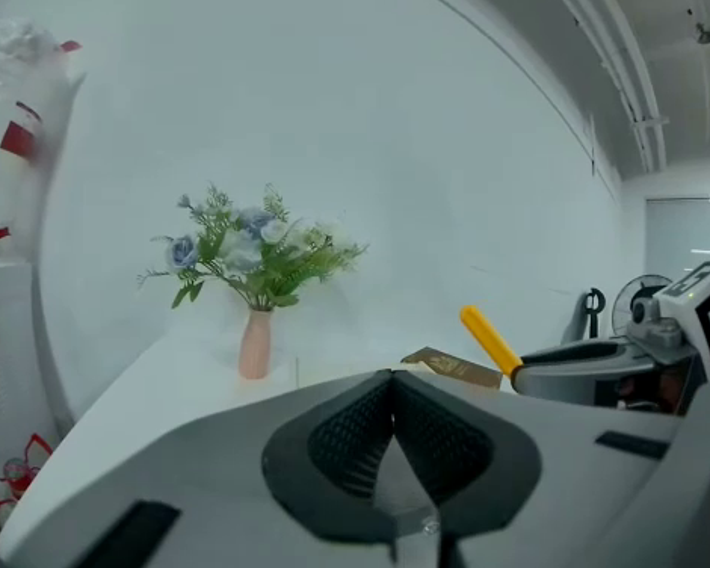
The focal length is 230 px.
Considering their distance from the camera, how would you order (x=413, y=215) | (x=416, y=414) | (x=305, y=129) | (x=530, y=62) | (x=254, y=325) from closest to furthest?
(x=416, y=414) → (x=254, y=325) → (x=305, y=129) → (x=413, y=215) → (x=530, y=62)

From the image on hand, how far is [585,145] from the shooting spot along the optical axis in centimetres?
101.5

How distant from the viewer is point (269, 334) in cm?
43.5

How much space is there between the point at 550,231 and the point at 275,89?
4.309ft

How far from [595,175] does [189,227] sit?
2.515 meters

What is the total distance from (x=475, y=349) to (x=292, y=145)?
0.900m

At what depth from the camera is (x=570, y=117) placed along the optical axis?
2.984 feet

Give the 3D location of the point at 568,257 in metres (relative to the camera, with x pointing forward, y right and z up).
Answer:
(1.003, 1.263, 0.124)

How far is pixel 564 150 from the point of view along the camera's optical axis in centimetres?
89.2

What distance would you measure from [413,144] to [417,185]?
0.129 m

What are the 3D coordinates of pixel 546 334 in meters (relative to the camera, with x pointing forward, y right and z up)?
(0.995, 1.031, -0.314)

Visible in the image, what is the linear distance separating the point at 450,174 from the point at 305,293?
57.8 centimetres

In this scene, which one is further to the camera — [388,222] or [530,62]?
[530,62]

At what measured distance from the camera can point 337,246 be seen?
0.360 meters

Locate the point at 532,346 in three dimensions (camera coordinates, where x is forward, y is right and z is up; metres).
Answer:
(0.954, 0.890, -0.352)

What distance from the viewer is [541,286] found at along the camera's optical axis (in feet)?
2.999

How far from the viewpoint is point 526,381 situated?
0.137 metres

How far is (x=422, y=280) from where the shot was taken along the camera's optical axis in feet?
2.176

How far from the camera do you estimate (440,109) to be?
59.4 centimetres

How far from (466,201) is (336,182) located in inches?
17.60

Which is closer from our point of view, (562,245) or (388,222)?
(388,222)

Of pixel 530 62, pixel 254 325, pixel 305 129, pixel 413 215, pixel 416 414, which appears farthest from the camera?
pixel 530 62
